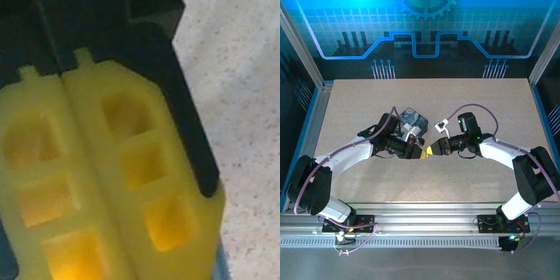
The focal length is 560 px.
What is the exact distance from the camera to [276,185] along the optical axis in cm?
33.6

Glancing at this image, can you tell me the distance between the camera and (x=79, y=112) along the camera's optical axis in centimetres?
10.9

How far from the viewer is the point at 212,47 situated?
1.548 ft

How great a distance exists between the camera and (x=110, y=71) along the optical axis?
113 millimetres

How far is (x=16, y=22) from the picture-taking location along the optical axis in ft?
0.381

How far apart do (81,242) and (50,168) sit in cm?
1.5

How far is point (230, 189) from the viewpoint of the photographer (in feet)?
1.246

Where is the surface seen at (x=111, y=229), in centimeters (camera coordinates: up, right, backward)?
(-1.7, -0.5, -10.5)

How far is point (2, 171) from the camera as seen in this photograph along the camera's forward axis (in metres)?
0.101

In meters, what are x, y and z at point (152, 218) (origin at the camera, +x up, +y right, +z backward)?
(-0.016, 0.003, -0.112)

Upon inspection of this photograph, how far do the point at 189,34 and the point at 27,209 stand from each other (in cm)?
44.2

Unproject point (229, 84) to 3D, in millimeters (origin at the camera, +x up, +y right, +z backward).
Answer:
(43, 70, -427)

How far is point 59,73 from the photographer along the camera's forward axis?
0.111 metres

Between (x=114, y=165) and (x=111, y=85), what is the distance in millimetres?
16

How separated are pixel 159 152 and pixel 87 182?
0.017 meters

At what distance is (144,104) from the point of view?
4.52 inches

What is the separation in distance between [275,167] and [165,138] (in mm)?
244
